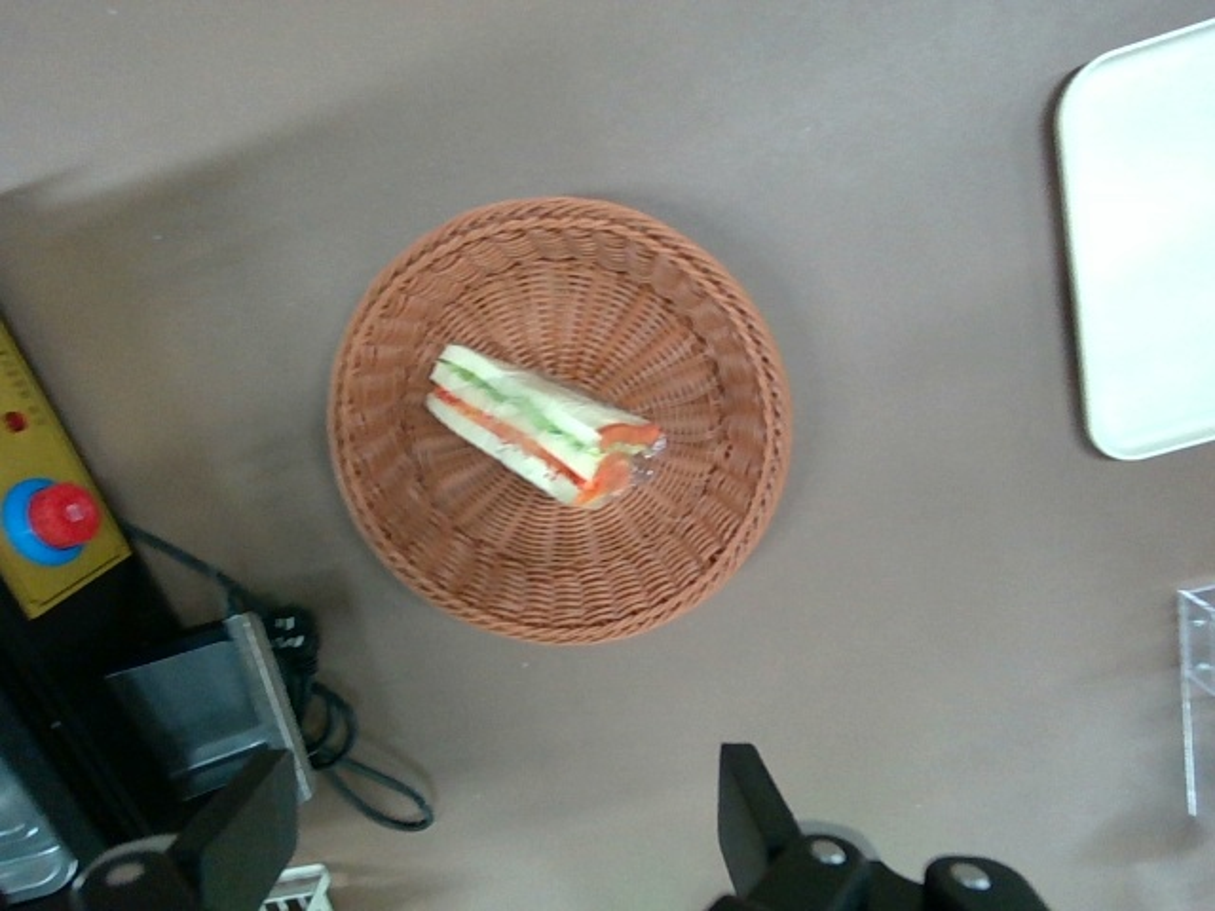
Which object is physically narrower, the round reddish-brown basket at pixel 382,494 or the red button at pixel 56,519?
A. the round reddish-brown basket
B. the red button
Answer: B.
How do I get the sandwich at pixel 542,427 to the location of the red button at pixel 56,519? Answer in camera directions: left/right, up/down, forward/back.
A. 12.2 inches to the right, 2.2 inches down, 1.7 inches forward
B. 12.2 inches to the left, 2.2 inches down, 1.7 inches forward
C. 12.2 inches to the right, 2.2 inches up, 1.7 inches forward
D. 12.2 inches to the left, 2.2 inches up, 1.7 inches forward
Answer: B.
which direction does the round reddish-brown basket at pixel 382,494 need to be dragged to reach the cream tray at pixel 1149,266, right or left?
A. left
B. right
Answer: B.
In the wrist camera image, which vertical direction is the red button at pixel 56,519 from the cream tray at pixel 1149,266? Choose down or up.
A. down
B. up
Answer: A.
